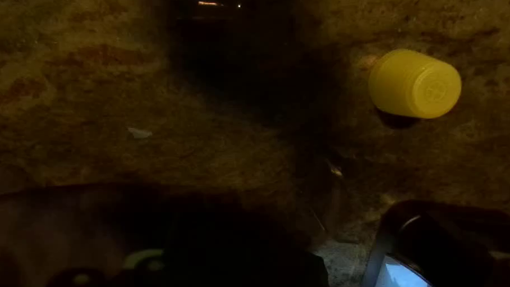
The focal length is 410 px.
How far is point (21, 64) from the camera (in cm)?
46.5
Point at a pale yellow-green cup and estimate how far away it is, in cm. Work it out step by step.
Location: (414, 81)
Edge pixels: (370, 74), (458, 96)
Apparent size = √((458 − 370)² + (96 − 74)²) = 91 px
Physical size ≈ 9.9 cm
Distance = focal length × physical size / apparent size = 410 × 9.9 / 91 = 44.6 cm
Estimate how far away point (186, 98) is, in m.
0.487
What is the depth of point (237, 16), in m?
0.460
